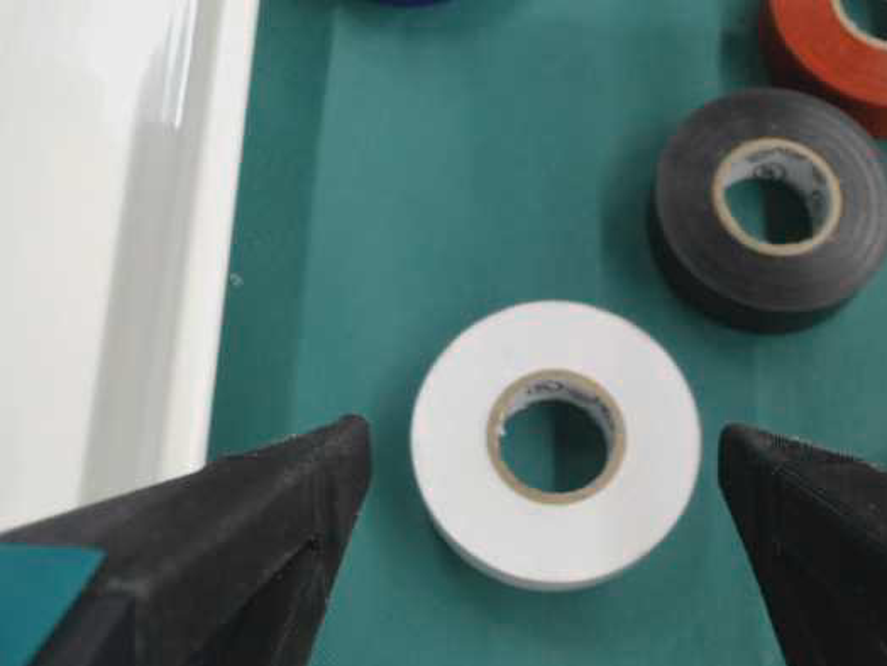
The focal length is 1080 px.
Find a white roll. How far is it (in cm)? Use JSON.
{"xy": [539, 351], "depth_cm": 28.6}
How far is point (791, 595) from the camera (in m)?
0.14
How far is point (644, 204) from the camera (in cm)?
32.1
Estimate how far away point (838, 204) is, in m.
0.30
